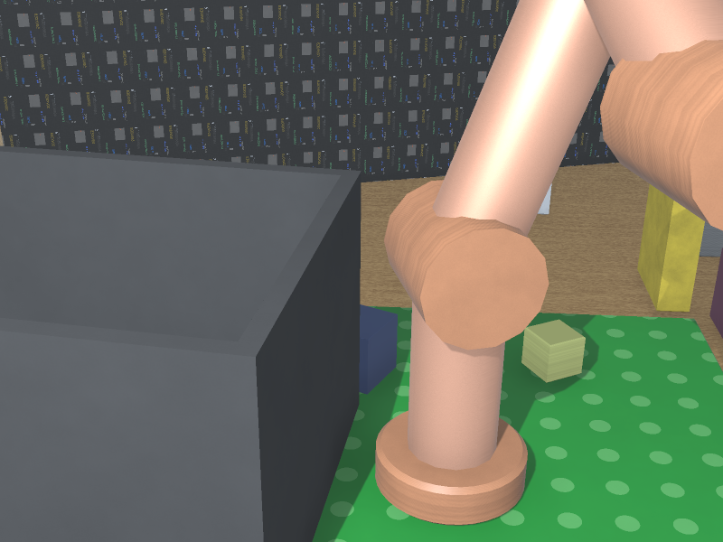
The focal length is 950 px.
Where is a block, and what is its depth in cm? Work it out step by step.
Position in the image: (553, 350)
Edges: (550, 381), (556, 319)
Size in the image = √((556 − 550)² + (381 − 319)²) = 62 px
Real size ≈ 6.1 cm
Distance = focal length × real size / size in the image = 950 × 6.1 / 62 = 93.5 cm
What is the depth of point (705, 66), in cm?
47.2
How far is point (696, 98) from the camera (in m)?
0.462
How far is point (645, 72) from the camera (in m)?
0.507
